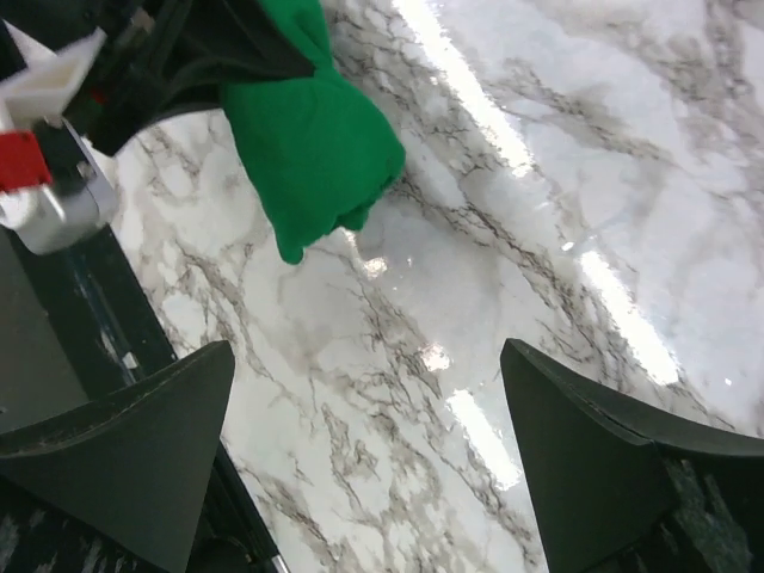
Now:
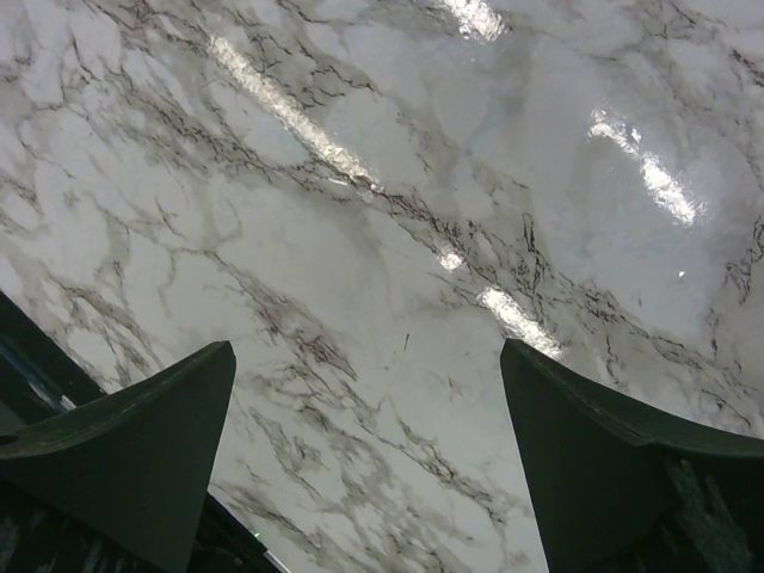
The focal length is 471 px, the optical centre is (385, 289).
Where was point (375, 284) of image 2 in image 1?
[486, 318]
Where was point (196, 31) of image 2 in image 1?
[406, 90]
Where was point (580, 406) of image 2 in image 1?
on the gripper
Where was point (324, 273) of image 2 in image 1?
[443, 299]
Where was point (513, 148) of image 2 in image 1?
[634, 241]
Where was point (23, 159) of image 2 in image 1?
[202, 141]
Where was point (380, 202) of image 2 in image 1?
[513, 254]
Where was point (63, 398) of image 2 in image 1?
[128, 354]
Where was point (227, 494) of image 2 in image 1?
[261, 486]
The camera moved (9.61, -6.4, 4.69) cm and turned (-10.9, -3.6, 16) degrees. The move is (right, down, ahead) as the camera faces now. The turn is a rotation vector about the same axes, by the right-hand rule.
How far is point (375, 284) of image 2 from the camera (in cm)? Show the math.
In image 1: (486, 318)
Lens distortion: small
Corrected for the turn = (486, 318) rotated by (10.9, 3.6, -16) degrees = (510, 195)
Shift in x = 510 − 375 = 135 px
Pixels from centre = 510 − 385 = 125 px
Depth = (focal length × move right − pixels from centre × move ahead) ÷ shift = (471 × 9.61 − 125 × 4.69) ÷ 135 = (4526.31 − 586.25) ÷ 135 = 3940.06 ÷ 135 = 29.2 cm
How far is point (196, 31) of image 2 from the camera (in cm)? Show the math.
In image 1: (406, 90)
Lens distortion: small
Corrected for the turn = (406, 90) rotated by (10.9, 3.6, -16) degrees = (364, -28)
Shift in x = 364 − 196 = 168 px
Pixels from centre = 364 − 385 = -21 px
Depth = (focal length × move right − pixels from centre × move ahead) ÷ shift = (471 × 9.61 − (-21) × 4.69) ÷ 168 = (4526.31 − (-98.49)) ÷ 168 = 4624.8 ÷ 168 = 27.5 cm
